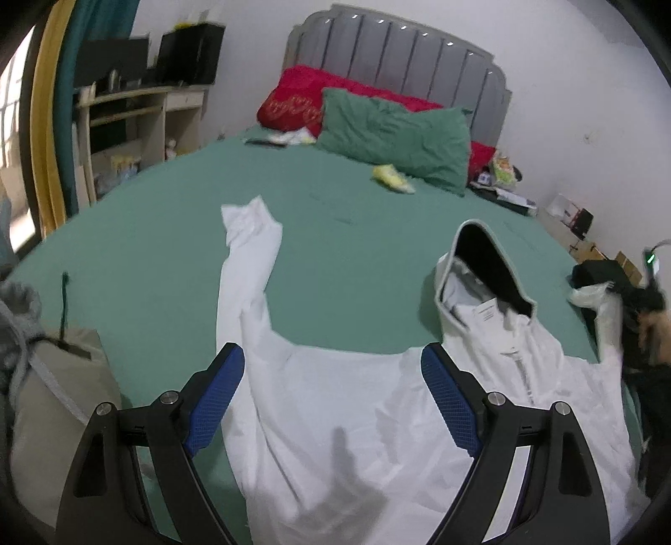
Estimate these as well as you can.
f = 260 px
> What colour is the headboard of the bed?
Grey
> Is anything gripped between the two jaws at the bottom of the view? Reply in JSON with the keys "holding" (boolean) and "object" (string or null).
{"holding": false, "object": null}
> For this image, determine the depth of the green bed at pixel <336, 252>. (Unit: millimeters) Reply in plain English.
I'd estimate 358mm.
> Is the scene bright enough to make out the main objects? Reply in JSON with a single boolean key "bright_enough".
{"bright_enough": true}
> The green bed at pixel <336, 252> is how far from pixel <352, 343>, in millimeters? Reply in plain English.
roughly 152mm
